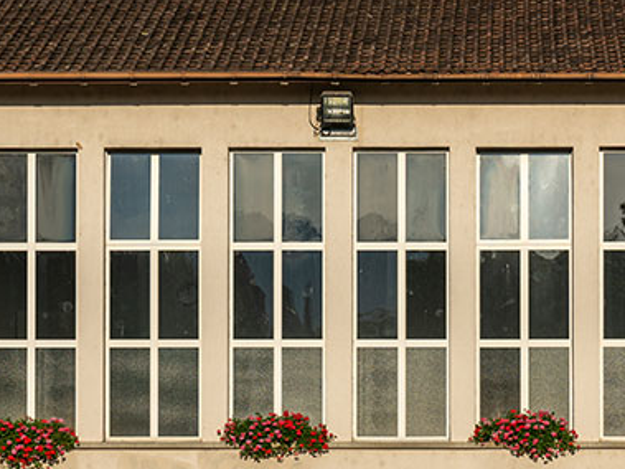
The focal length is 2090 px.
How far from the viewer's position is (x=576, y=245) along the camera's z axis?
27.7 m

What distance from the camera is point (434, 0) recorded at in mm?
30906

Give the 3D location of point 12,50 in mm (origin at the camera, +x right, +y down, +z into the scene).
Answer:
(-4079, -2498, 28557)

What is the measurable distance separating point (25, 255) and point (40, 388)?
180 cm

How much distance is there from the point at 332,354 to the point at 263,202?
2231 mm

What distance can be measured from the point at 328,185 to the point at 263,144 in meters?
1.04

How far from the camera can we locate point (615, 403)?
27583 millimetres

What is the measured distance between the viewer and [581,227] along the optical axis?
90.9 feet

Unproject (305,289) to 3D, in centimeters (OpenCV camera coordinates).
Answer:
(-9, 74, 2794)

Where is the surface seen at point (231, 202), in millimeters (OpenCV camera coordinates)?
(-1078, -428, 27978)

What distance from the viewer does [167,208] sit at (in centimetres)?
2810

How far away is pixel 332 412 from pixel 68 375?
11.7 feet

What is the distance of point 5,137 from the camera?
28085 mm

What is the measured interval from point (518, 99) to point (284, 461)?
569 centimetres

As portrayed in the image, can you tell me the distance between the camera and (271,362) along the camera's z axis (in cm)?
2787

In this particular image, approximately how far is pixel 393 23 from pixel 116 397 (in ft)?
21.7

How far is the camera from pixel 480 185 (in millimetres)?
27965

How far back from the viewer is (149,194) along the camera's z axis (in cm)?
2812
